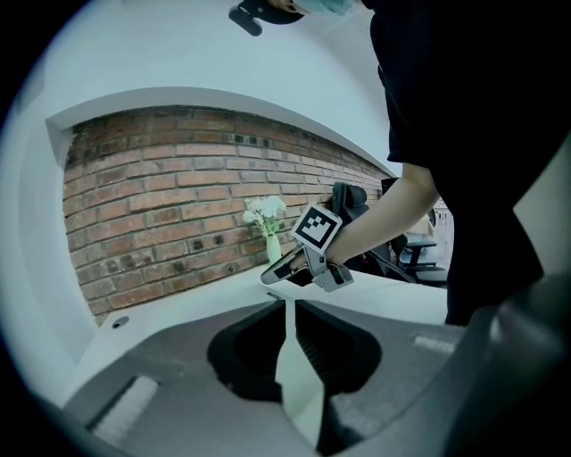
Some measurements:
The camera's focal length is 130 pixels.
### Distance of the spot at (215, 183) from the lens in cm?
about 44.7 cm

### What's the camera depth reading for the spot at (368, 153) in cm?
about 96.8 cm

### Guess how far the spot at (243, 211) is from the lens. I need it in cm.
about 51.8 cm

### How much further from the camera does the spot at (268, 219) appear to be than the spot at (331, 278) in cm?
about 24.6 cm

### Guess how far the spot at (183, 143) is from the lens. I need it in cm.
about 35.7 cm

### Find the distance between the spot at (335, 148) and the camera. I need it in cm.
about 89.7 cm

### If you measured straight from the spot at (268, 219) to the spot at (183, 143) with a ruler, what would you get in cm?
about 42.6 cm

